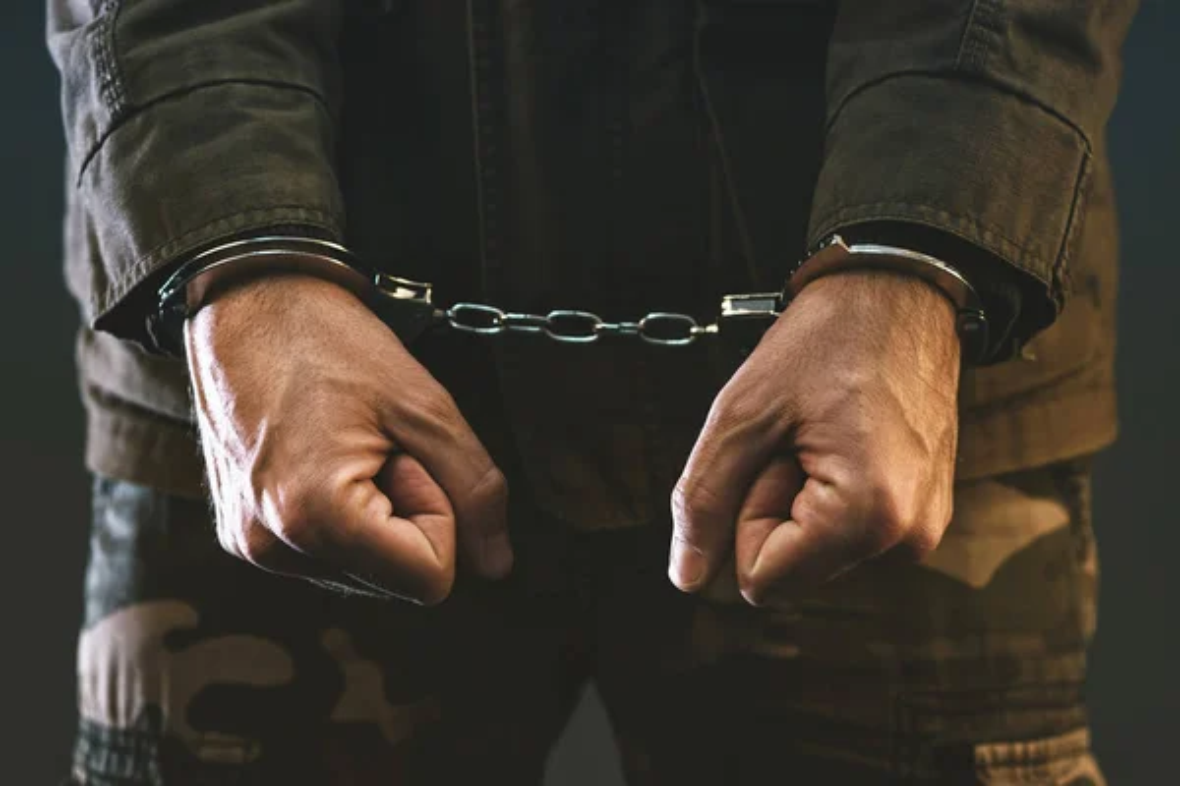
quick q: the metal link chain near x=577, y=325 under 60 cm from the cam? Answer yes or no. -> no
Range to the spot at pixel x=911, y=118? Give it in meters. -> 0.789 m
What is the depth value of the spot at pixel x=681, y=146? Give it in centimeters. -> 87.2 cm
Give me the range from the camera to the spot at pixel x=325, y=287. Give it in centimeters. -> 78.8 cm
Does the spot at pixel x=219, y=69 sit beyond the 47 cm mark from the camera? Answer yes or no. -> yes
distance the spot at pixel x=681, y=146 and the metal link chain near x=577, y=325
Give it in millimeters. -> 96 mm
